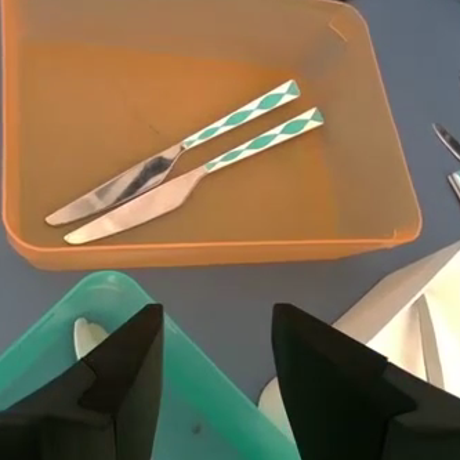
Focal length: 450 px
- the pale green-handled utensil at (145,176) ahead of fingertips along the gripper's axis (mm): 207
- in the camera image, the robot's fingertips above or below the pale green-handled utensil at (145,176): below
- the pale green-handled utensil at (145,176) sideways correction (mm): 31 left
